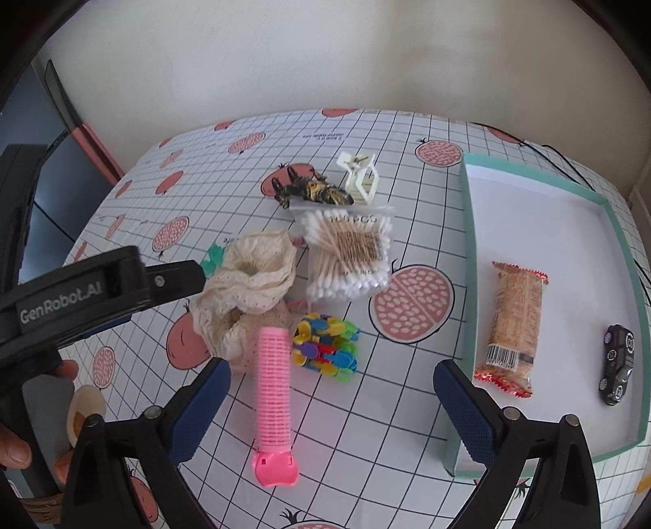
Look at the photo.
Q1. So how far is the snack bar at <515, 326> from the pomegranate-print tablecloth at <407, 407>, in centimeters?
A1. 9.0 centimeters.

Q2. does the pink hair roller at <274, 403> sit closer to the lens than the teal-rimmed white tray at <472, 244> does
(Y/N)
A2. Y.

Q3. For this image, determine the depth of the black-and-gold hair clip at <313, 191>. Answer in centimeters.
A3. 22.3 centimeters.

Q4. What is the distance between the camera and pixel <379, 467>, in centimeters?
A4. 13.2 centimeters.

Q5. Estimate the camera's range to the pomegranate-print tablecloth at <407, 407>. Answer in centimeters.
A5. 14.8 centimeters.

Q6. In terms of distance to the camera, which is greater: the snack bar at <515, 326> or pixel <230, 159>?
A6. Pixel <230, 159>.

